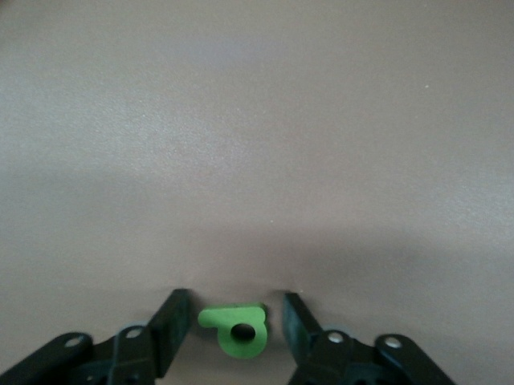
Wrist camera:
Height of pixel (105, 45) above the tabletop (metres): 0.000
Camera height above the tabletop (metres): 0.154
